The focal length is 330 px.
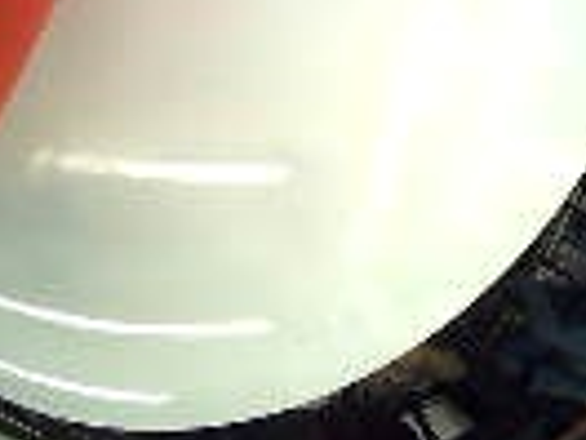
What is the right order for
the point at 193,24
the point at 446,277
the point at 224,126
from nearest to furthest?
the point at 193,24 → the point at 224,126 → the point at 446,277

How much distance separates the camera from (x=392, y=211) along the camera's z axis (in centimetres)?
16.1

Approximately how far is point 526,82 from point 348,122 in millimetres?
104

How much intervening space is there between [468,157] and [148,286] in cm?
16.4

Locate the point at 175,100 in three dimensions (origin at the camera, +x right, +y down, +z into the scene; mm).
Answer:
(-41, -36, 108)

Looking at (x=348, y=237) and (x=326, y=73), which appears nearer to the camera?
(x=326, y=73)

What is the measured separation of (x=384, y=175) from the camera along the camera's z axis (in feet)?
0.477

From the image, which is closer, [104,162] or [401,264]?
[104,162]

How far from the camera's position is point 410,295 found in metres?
0.216

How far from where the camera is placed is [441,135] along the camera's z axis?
0.460 feet

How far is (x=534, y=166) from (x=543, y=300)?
112.0cm

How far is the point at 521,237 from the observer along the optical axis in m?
0.230

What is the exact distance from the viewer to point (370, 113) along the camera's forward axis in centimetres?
12.4

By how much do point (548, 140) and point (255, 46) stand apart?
0.624 feet

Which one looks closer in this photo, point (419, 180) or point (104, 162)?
point (104, 162)

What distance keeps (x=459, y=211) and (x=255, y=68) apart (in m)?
0.138

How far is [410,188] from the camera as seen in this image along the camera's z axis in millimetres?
156

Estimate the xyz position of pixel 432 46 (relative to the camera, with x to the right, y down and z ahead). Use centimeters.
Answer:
(5.5, -6.4, 11.0)

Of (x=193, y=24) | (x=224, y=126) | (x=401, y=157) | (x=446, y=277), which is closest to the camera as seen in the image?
(x=193, y=24)

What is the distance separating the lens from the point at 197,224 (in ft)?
0.471

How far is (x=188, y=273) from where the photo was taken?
0.160 metres

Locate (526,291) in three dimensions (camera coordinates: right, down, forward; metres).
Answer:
(0.762, 0.338, 1.080)

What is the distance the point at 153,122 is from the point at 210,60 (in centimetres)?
3.0
